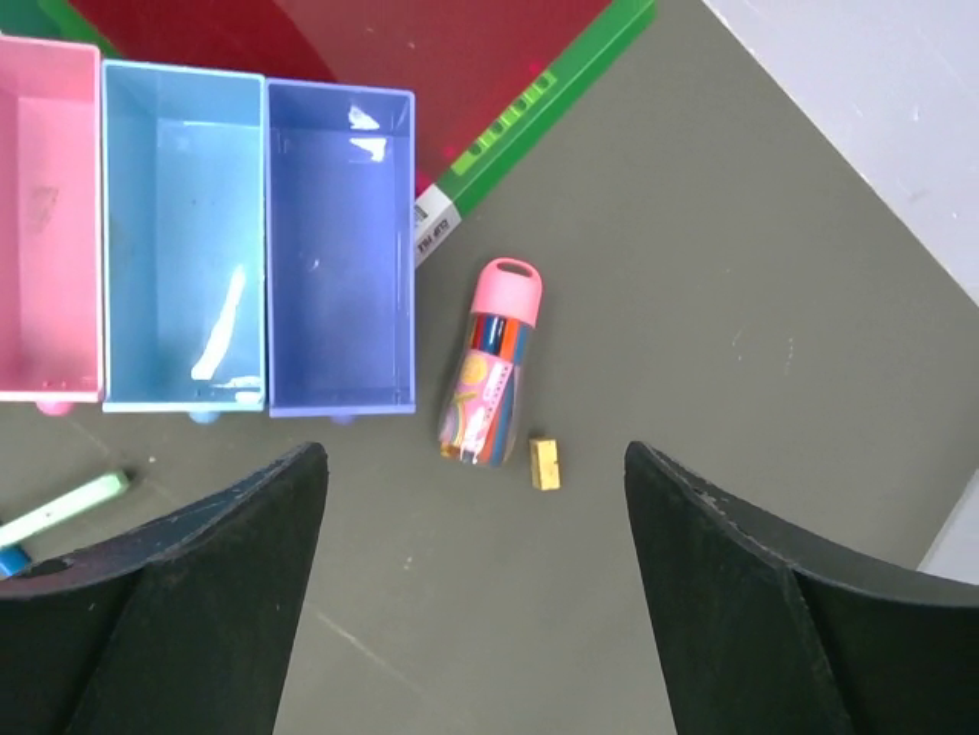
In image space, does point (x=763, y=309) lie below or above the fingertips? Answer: above
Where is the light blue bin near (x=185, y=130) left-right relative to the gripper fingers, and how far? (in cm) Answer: 17.0 left
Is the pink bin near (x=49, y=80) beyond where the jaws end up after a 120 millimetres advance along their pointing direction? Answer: yes
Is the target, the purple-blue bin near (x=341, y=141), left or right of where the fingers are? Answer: left
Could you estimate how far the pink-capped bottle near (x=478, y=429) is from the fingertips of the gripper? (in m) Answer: 0.212
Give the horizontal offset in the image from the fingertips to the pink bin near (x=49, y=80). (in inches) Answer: 8.7 left
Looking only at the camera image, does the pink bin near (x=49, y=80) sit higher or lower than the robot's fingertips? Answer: higher
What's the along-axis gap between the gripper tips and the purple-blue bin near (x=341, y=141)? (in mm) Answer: 262
